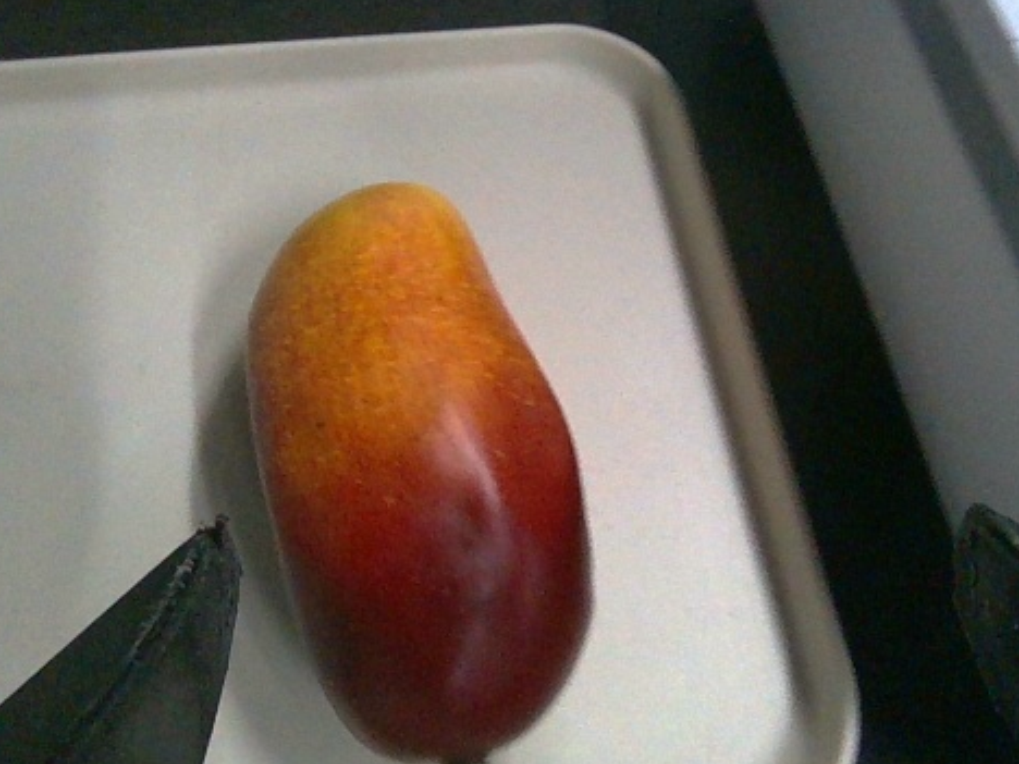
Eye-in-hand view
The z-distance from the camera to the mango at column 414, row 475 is 15.3 centimeters.
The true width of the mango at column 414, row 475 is 5.7 centimeters.
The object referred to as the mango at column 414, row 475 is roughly 11.4 centimeters long.
